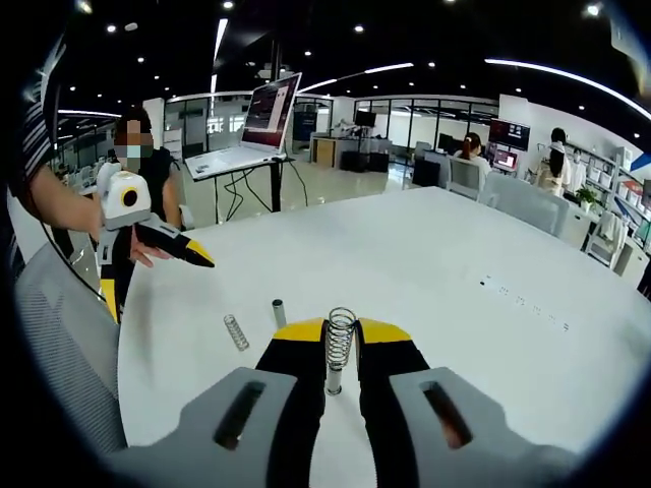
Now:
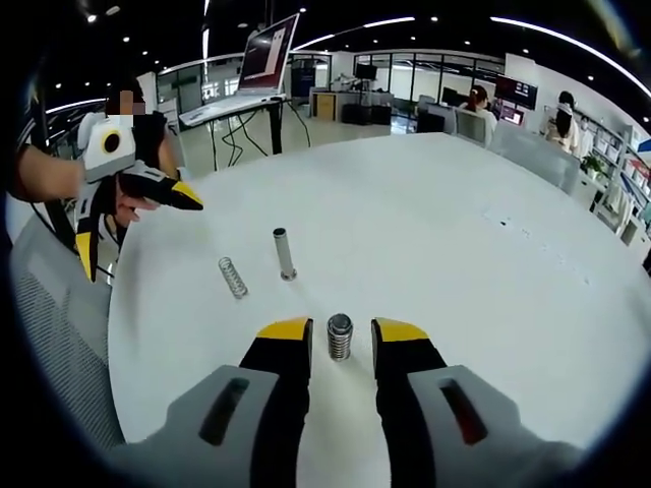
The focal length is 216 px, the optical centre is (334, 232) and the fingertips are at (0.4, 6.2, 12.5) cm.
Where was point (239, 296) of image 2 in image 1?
[242, 348]
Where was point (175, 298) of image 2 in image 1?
[185, 342]
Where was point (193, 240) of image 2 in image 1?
[201, 292]
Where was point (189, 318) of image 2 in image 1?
[198, 361]
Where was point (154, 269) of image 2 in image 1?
[164, 314]
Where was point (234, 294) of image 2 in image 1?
[237, 346]
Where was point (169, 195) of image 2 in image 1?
[183, 251]
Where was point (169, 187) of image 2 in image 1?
[183, 245]
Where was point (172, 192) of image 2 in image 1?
[186, 250]
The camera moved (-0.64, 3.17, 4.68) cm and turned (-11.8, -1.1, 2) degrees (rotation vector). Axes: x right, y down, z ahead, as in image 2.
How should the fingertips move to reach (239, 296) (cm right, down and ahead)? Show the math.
Match in image 1: (242, 348)
Lens distortion: too large to triangulate
Estimated depth ≈ 19.8 cm
Right of the camera ≈ -9.7 cm
Down from the camera ≈ 6.5 cm
From the fingertips = (right, down, depth) − fingertips = (-9.7, 6.5, 19.8) − (0.4, 6.2, 12.5) = (-10.1, 0.3, 7.3) cm
Between the fingers? no
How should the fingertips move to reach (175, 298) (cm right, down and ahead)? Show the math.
Match in image 1: (185, 342)
Lens distortion: too large to triangulate
Estimated depth ≈ 18.3 cm
Right of the camera ≈ -17.7 cm
Down from the camera ≈ 7.4 cm
From the fingertips = (right, down, depth) − fingertips = (-17.7, 7.4, 18.3) − (0.4, 6.2, 12.5) = (-18.1, 1.2, 5.8) cm
Between the fingers? no
